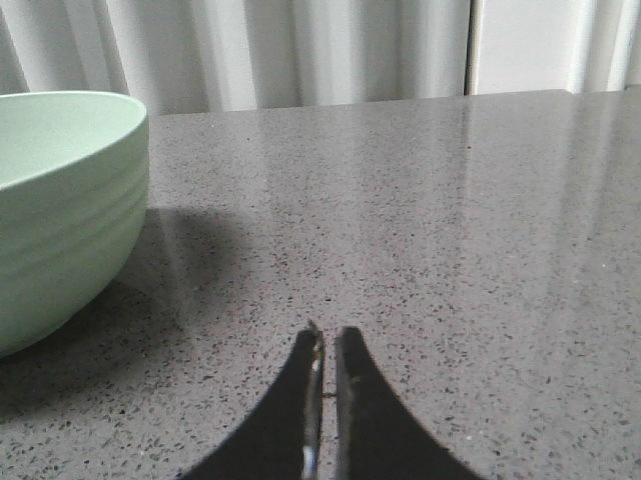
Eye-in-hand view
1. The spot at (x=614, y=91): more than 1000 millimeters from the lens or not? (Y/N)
N.
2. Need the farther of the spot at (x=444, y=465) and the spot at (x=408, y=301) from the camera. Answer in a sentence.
Looking at the spot at (x=444, y=465) and the spot at (x=408, y=301), the one further back is the spot at (x=408, y=301).
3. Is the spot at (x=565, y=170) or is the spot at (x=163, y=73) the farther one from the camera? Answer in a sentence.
Looking at the spot at (x=565, y=170) and the spot at (x=163, y=73), the one further back is the spot at (x=163, y=73).
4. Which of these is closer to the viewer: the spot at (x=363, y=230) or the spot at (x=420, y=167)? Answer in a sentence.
Of the spot at (x=420, y=167) and the spot at (x=363, y=230), the one nearer the lens is the spot at (x=363, y=230).
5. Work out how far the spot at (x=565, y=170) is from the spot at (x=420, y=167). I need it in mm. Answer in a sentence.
The actual distance between the spot at (x=565, y=170) and the spot at (x=420, y=167) is close to 112 millimeters.
